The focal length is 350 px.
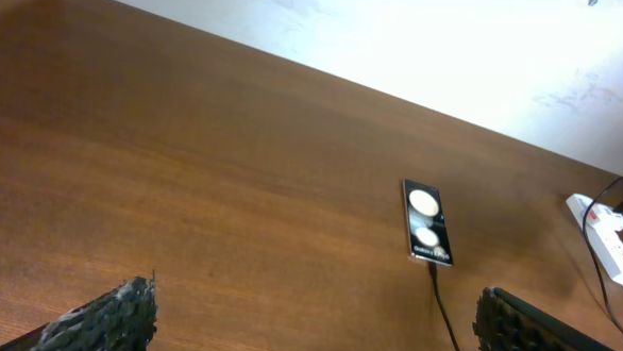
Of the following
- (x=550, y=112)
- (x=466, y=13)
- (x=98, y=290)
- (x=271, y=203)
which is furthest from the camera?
(x=550, y=112)

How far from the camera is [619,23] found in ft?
2.282

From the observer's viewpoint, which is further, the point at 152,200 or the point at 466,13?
the point at 466,13

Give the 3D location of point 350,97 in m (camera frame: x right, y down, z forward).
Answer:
(0.089, -0.177, 0.785)

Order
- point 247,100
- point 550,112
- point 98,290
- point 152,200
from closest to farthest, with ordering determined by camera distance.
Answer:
point 98,290
point 152,200
point 247,100
point 550,112

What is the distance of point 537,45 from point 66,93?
909mm

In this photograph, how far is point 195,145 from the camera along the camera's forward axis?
21.20 inches

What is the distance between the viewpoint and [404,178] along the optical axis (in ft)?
2.101

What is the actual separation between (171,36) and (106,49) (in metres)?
0.138

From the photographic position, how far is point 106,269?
37.3cm

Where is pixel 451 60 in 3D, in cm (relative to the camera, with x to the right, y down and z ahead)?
(32.2, -26.5, 78.4)

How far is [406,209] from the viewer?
58.1 cm

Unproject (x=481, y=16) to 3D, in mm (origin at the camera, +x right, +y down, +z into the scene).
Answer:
(357, -334, 714)

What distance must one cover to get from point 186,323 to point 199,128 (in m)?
0.316

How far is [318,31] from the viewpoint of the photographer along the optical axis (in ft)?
2.531

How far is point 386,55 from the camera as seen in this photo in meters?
0.794

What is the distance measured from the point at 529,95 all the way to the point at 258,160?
69.4 cm

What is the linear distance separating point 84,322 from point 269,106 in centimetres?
61.8

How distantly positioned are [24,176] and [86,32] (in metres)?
0.359

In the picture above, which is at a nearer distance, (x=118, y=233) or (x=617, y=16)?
(x=118, y=233)

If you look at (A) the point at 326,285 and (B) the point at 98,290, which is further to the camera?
(A) the point at 326,285

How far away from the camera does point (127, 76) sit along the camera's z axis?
1.975 feet

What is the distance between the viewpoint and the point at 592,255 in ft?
2.148
